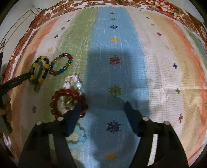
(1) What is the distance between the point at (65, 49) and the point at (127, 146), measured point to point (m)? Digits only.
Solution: 0.250
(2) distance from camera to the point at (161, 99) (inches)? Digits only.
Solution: 4.4
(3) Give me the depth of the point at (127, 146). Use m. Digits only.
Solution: 0.096
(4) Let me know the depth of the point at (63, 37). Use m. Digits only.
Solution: 0.195
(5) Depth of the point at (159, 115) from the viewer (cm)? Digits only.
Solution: 10.4
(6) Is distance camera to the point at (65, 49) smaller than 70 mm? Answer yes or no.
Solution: no
